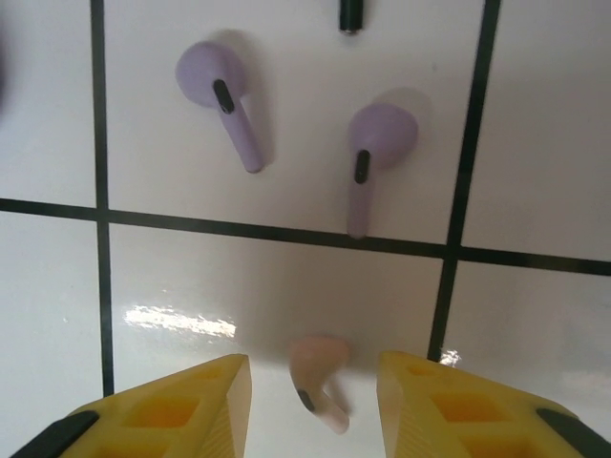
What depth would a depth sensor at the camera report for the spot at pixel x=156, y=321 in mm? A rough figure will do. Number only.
115
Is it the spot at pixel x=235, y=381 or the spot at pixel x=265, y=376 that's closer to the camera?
spot at pixel x=235, y=381
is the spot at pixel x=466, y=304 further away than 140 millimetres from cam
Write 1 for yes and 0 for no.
0
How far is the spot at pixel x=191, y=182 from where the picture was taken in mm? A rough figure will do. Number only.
105
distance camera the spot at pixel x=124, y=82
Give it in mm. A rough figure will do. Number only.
102
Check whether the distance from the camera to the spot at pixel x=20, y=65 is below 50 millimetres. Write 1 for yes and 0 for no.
0
